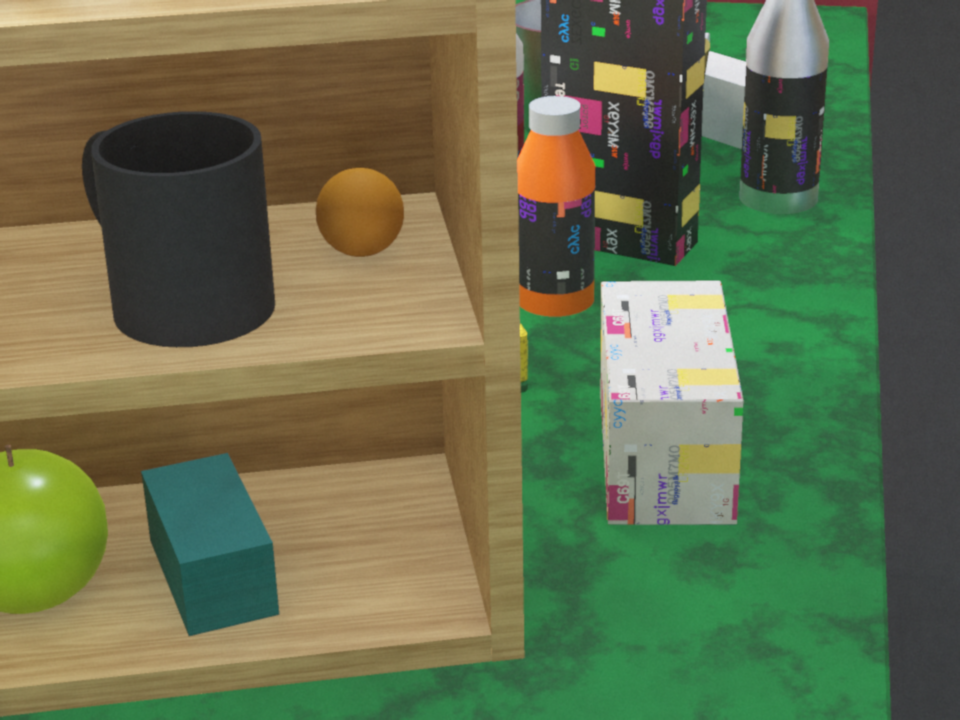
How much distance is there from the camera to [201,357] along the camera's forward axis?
76.5 cm

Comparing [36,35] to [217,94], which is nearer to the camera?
[36,35]

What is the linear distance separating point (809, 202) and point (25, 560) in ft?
2.113

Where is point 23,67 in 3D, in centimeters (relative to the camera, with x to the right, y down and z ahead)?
(-20.7, -13.2, 84.6)

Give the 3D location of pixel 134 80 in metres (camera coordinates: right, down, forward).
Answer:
(-0.158, -0.128, 0.856)

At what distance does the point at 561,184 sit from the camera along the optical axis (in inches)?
43.27

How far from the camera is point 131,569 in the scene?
35.14 inches

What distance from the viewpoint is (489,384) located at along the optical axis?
779 millimetres

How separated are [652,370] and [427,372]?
19.3 centimetres

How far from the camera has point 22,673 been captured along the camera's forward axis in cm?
82.5

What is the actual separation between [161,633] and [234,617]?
0.111 feet

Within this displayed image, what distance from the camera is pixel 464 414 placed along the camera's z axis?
868 millimetres

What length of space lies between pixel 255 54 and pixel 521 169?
0.282 meters

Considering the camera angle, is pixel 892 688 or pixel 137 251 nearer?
pixel 137 251

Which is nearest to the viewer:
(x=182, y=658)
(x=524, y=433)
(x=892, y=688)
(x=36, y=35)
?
(x=36, y=35)

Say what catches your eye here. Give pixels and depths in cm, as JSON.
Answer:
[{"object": "ball", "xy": [359, 212], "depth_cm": 81.9}, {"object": "bottle", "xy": [556, 212], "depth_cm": 110.8}]

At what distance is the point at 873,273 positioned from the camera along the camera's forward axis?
1184 millimetres

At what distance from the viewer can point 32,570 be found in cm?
82.6
